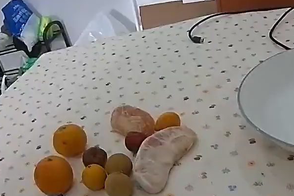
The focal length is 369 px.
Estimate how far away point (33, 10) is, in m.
2.045
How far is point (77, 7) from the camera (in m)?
2.004
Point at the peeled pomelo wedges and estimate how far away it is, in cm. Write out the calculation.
Position in the image: (163, 156)
Edge pixels: (142, 142), (174, 164)
Apparent size = √((174 − 142)² + (164 − 142)²) = 39 px
True size ≈ 3.9 cm
Distance from the camera = focal length × true size / apparent size = 369 × 3.9 / 39 = 36.9 cm
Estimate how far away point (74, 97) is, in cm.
54.0
